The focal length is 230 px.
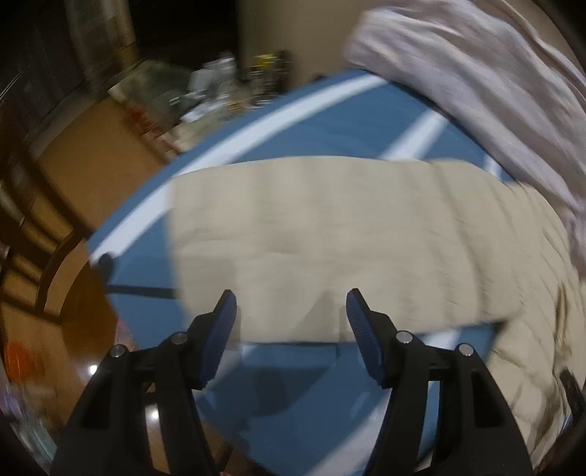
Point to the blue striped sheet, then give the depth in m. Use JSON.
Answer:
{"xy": [330, 121], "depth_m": 0.233}

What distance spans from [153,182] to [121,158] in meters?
1.500

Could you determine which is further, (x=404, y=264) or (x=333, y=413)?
(x=404, y=264)

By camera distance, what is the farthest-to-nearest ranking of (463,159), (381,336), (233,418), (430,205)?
(463,159) > (430,205) > (233,418) > (381,336)

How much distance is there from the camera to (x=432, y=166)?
0.648 feet

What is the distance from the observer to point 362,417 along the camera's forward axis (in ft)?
0.381

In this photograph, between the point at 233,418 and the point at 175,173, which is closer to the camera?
the point at 233,418

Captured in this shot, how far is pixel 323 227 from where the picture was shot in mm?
166

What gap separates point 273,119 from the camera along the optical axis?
0.226 m

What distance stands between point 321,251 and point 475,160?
0.306m

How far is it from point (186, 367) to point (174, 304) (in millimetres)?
94

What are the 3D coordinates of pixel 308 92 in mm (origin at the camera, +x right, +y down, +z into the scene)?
(22, -197, 258)

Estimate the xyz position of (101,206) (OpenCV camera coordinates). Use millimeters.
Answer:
(-1168, -193, 1001)

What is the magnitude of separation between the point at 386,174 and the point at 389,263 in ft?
0.282

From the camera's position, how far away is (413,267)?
0.505 ft

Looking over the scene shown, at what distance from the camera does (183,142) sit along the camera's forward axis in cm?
70.0

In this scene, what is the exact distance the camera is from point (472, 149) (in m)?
0.256

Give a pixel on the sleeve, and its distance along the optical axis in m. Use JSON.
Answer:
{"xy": [330, 234], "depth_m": 0.165}

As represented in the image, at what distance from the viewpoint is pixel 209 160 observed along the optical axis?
0.196 m
